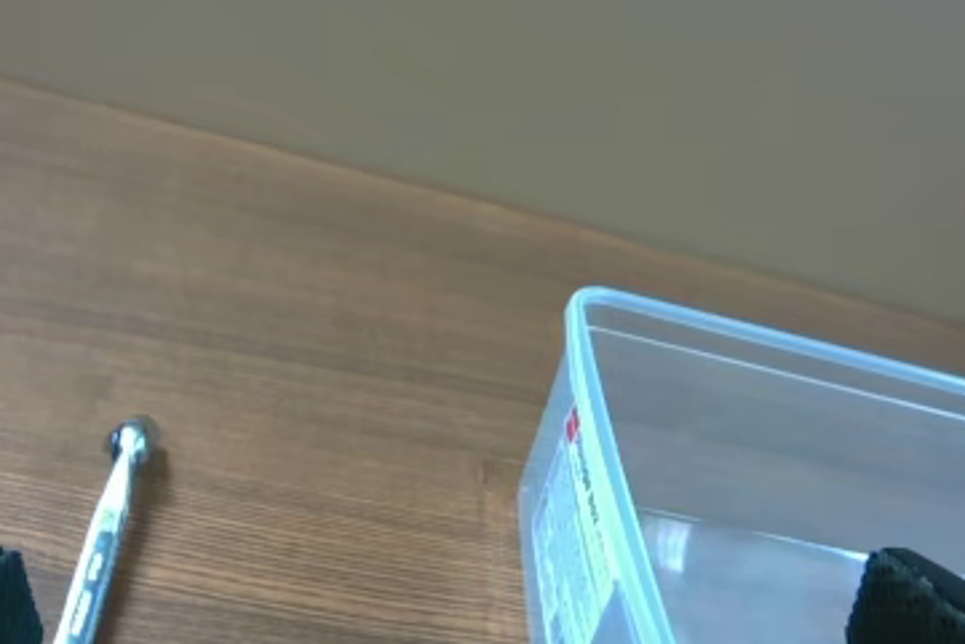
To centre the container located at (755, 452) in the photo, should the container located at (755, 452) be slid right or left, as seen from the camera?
left
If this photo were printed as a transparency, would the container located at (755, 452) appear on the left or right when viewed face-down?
left
